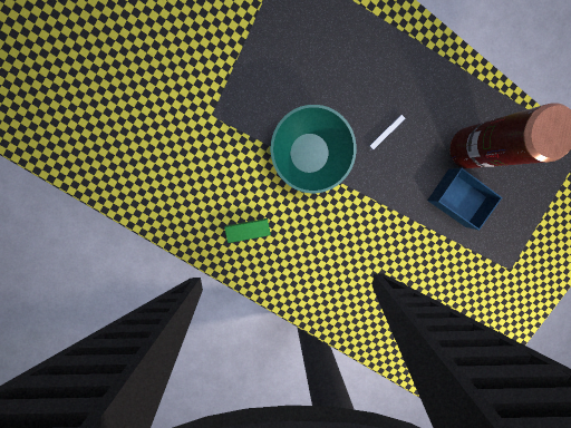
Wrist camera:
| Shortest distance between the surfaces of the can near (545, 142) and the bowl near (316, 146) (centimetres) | 16.8 |
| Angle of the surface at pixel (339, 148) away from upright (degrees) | 38 |
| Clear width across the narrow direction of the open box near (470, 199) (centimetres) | 5.8 |
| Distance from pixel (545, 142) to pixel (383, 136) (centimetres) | 18.0 |
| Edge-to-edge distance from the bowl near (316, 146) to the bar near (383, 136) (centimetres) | 4.6 |
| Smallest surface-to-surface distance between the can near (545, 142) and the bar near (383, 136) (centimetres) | 8.8 |
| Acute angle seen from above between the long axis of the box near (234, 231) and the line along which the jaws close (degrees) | 9 |
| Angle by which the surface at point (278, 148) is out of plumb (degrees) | 37 |
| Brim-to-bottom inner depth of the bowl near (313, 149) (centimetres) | 3.7 |
